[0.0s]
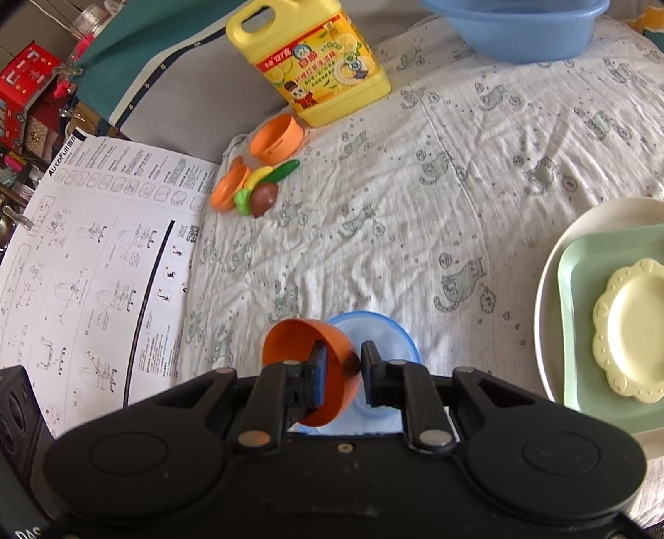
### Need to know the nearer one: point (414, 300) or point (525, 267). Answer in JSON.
{"result": "point (525, 267)"}

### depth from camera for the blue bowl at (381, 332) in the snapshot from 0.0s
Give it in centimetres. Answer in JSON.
{"result_cm": 21}

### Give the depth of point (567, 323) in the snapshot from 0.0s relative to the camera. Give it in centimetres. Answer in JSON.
{"result_cm": 16}

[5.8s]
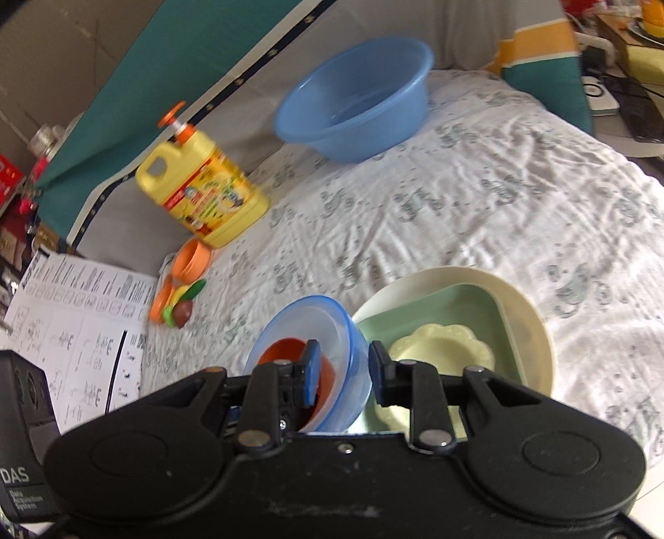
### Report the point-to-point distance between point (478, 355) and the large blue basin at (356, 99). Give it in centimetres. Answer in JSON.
{"result_cm": 53}

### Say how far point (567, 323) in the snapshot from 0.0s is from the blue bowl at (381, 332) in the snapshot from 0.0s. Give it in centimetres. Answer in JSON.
{"result_cm": 13}

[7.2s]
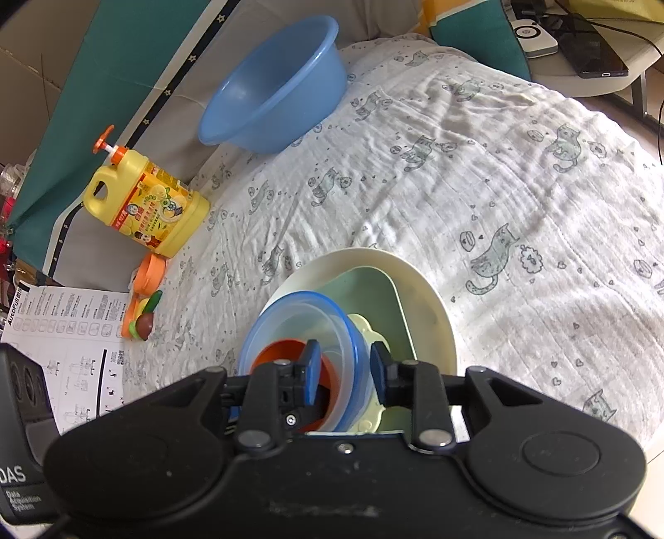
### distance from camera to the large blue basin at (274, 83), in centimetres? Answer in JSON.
{"result_cm": 49}

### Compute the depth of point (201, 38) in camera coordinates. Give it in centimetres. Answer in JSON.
{"result_cm": 38}

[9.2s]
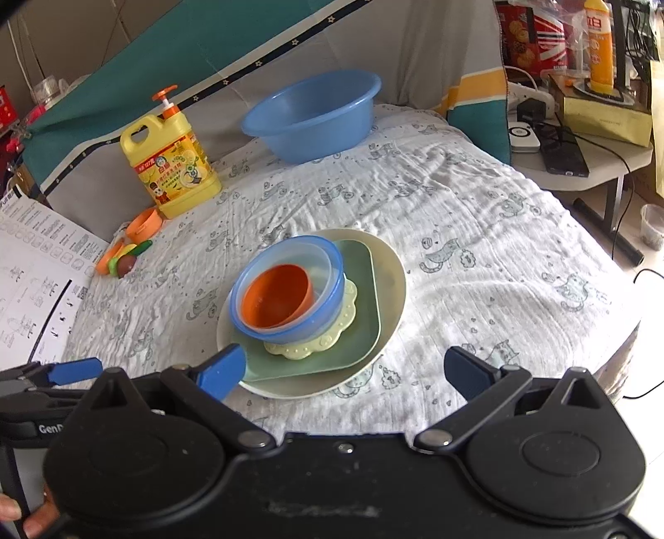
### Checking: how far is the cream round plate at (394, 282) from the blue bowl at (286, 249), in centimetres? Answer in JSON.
{"result_cm": 10}

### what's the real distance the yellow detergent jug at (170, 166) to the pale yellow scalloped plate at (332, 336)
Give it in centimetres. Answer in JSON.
{"result_cm": 50}

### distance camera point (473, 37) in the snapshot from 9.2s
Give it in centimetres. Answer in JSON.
{"result_cm": 40}

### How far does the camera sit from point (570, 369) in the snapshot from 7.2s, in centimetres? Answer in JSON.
{"result_cm": 13}

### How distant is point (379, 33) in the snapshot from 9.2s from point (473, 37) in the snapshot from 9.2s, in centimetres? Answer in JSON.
{"result_cm": 21}

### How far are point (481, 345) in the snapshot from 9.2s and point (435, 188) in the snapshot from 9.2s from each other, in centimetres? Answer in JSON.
{"result_cm": 22}

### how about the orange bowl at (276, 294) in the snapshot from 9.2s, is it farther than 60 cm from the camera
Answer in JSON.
{"result": false}

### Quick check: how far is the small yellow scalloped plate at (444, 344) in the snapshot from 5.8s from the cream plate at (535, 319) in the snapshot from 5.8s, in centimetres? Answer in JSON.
{"result_cm": 7}

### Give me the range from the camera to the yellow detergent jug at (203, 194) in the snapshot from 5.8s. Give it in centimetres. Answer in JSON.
{"result_cm": 49}

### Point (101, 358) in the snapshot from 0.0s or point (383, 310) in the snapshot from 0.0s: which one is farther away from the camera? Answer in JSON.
{"result": "point (101, 358) in the snapshot from 0.0s"}

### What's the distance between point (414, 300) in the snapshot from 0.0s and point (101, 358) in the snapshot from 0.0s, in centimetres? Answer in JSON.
{"result_cm": 53}

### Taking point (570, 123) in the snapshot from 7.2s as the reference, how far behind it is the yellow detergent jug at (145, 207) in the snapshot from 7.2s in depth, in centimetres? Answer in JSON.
{"result_cm": 27}

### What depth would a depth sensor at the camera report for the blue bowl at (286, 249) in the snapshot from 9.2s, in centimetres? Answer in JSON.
{"result_cm": 28}

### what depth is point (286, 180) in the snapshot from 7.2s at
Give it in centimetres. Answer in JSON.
{"result_cm": 39}

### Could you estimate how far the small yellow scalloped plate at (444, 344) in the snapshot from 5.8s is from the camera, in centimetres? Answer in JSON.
{"result_cm": 22}

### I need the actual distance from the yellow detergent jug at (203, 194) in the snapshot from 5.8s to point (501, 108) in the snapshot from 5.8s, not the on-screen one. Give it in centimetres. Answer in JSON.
{"result_cm": 50}

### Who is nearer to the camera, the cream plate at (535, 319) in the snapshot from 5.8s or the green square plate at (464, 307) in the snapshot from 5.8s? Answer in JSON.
{"result": "cream plate"}

